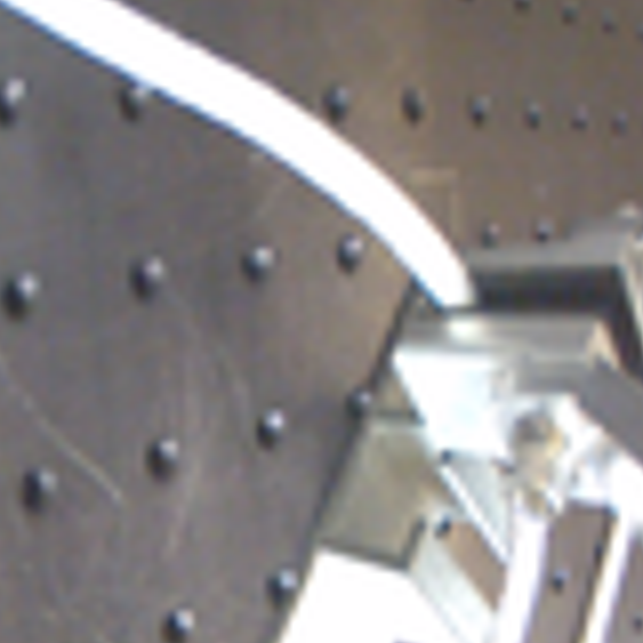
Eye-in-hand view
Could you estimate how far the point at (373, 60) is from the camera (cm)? 20.1
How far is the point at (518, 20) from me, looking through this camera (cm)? 24.1
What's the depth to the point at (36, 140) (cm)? 14.5
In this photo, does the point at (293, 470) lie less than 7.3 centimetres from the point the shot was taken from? Nope
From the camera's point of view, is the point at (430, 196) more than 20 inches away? Nope
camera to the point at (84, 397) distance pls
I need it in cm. 15.0
